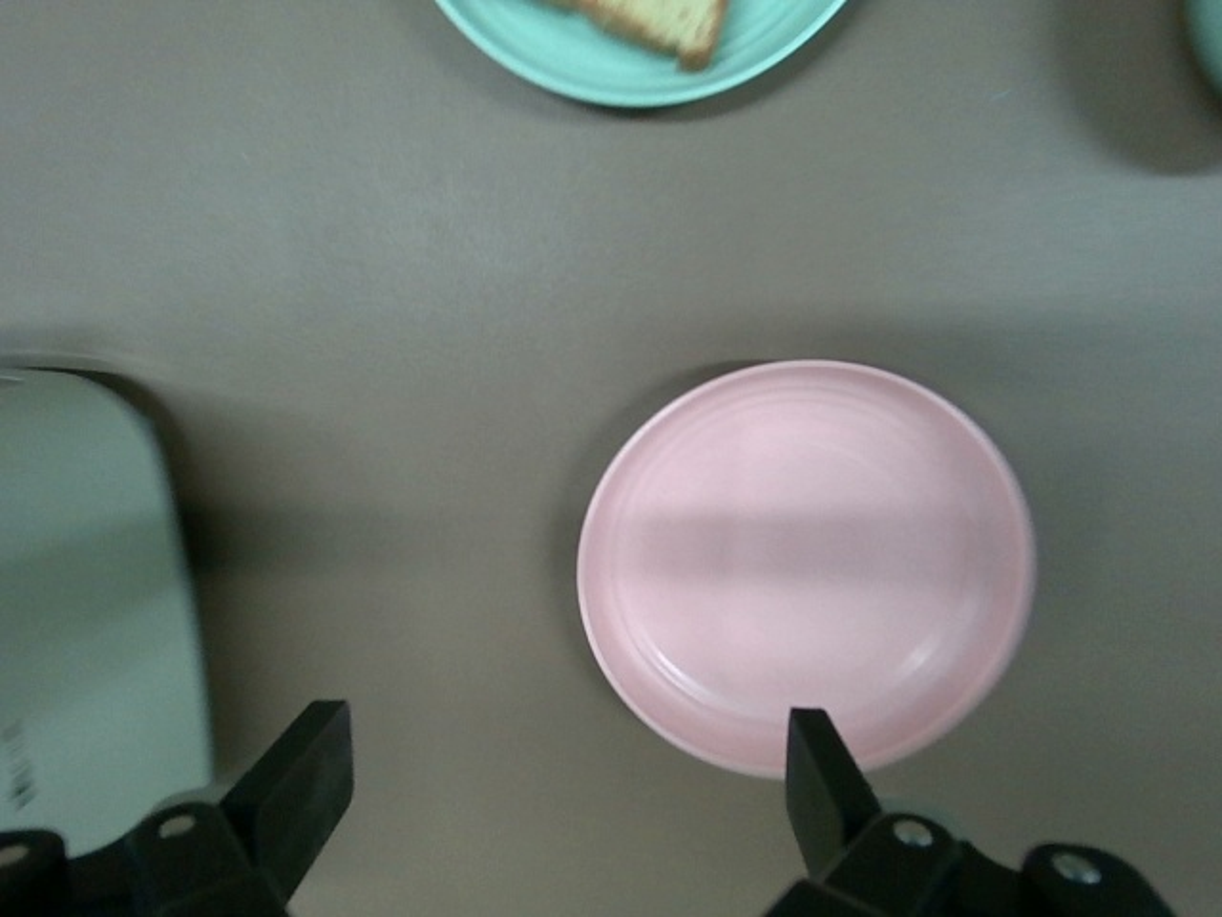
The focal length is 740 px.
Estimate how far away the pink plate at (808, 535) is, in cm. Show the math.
Real size ≈ 20.8 cm
Edges: (578, 589), (1031, 545)
Size in pixels = √((1031 − 578)² + (589 − 545)²) = 455 px
Distance from the camera = focal length × real size ÷ size in pixels = 740 × 20.8 ÷ 455 = 33.8 cm
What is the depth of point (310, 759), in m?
0.132
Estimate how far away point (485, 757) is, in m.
0.388
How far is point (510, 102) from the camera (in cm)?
31.1
